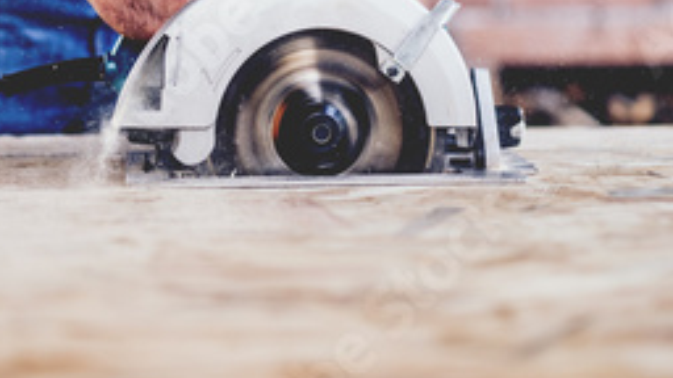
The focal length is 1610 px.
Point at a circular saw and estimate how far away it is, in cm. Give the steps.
Pixel: (311, 77)
Opposite edges: (138, 61), (521, 119)
Span in the image = √((521 - 138)² + (119 - 61)²) = 387 px
True span ≈ 25.8 cm
Depth = focal length × true span / span in the image = 1610 × 25.8 / 387 = 107.3 cm
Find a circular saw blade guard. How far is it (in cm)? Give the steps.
Pixel: (279, 14)
Opposite edges: (135, 64), (487, 77)
Span in the image = √((487 - 135)² + (77 - 64)²) = 352 px
True span ≈ 23.3 cm
Depth = focal length × true span / span in the image = 1610 × 23.3 / 352 = 106.6 cm
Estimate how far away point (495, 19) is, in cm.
222.3
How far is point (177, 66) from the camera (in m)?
1.054
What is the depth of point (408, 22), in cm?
107.1
